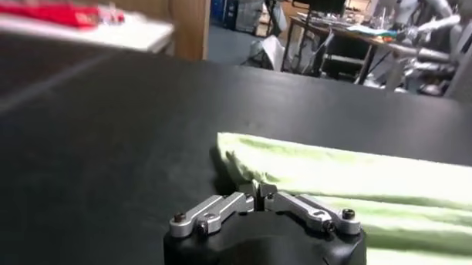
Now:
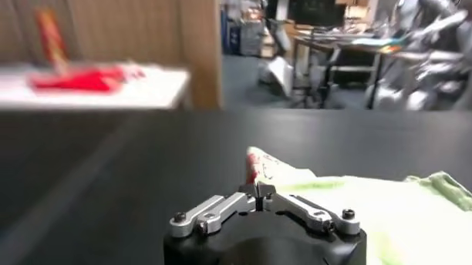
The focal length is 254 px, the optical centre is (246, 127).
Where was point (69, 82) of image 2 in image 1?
[38, 11]
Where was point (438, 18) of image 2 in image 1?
[434, 19]
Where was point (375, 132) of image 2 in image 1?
[355, 102]
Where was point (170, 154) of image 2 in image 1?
[136, 90]
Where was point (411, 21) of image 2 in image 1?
[408, 17]
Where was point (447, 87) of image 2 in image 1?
[430, 89]
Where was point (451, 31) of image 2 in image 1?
[445, 31]
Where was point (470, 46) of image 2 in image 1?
[459, 49]
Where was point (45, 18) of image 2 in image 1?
out of view
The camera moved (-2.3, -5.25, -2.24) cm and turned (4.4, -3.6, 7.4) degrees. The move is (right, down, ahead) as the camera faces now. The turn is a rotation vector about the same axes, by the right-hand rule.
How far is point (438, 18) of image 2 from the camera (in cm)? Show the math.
Same point in image 1: (434, 19)
Lens distortion: small
Without the rotation = (434, 19) rotated by (-4.4, 3.6, -7.4) degrees = (438, 12)
Parallax in y = 12 - 18 = -6 px, too small to triangulate
Depth ~ 230.9 cm
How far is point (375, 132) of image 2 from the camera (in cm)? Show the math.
Same point in image 1: (355, 102)
Lens distortion: small
Without the rotation = (355, 102) rotated by (-4.4, 3.6, -7.4) degrees = (371, 106)
Parallax in y = 106 - 132 = -26 px
Pixels from centre = 106 - 127 = -21 px
Depth = (focal length * move down - pixels from centre * move ahead) / parallax = (254 * (-5.25) - (-21) * (-2.24)) / (-26) = (-1333.5 - 47.04) / (-26) = -1380.54 / (-26) = 53.1 cm
